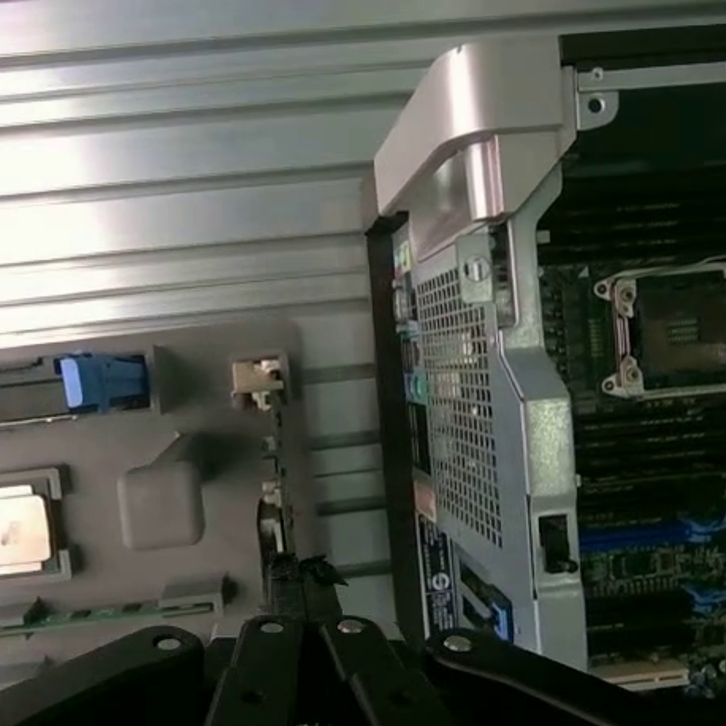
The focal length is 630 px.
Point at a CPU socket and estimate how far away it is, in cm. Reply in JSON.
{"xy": [687, 332], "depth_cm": 35.9}
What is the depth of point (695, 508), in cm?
36.3
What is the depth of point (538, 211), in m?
0.22
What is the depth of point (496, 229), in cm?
22.0
